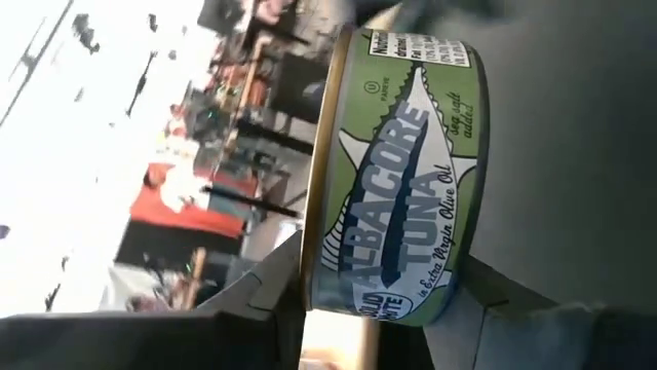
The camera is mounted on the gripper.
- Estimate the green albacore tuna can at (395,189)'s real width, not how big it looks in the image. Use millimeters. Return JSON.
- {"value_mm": 37}
